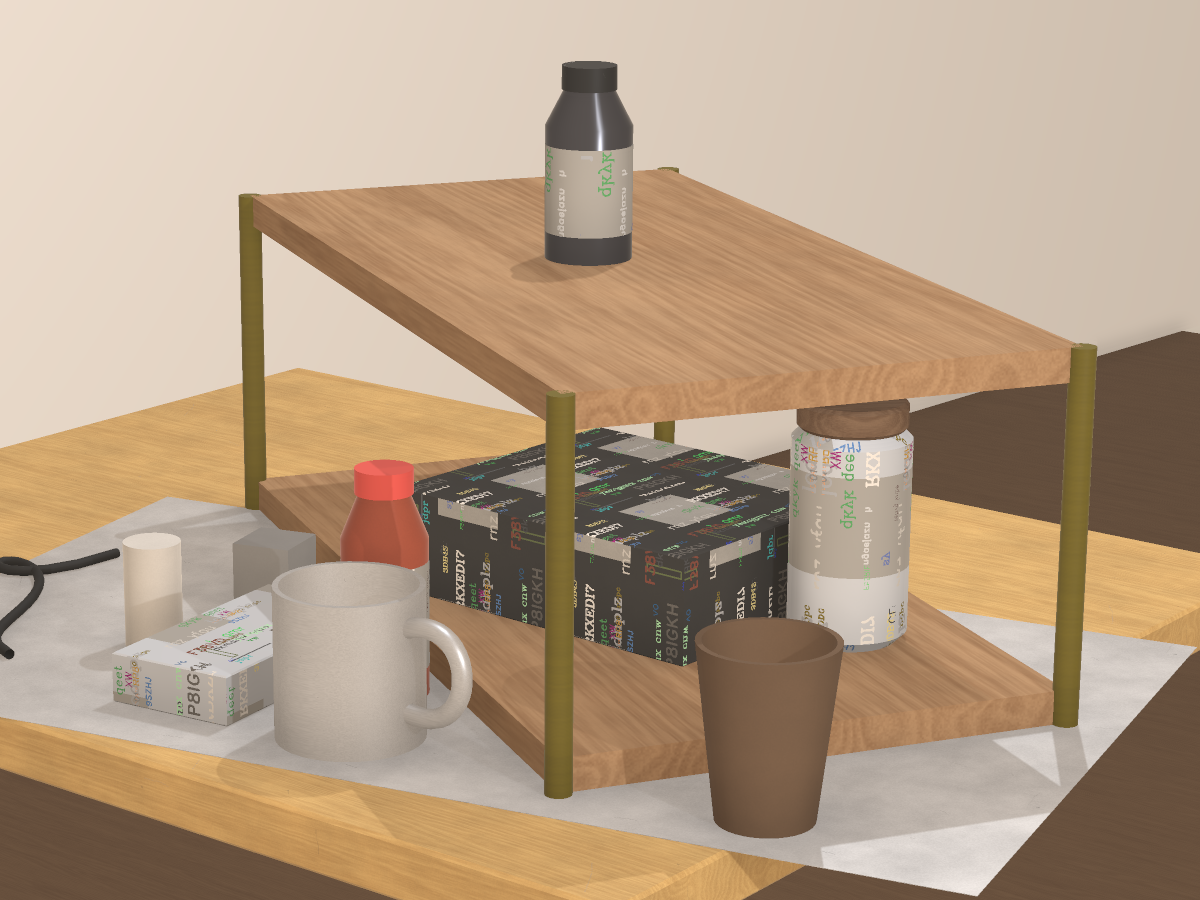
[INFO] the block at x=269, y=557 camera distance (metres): 1.75
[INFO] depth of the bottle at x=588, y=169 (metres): 1.69
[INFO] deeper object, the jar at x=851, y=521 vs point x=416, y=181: point x=416, y=181
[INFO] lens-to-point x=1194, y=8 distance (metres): 6.23
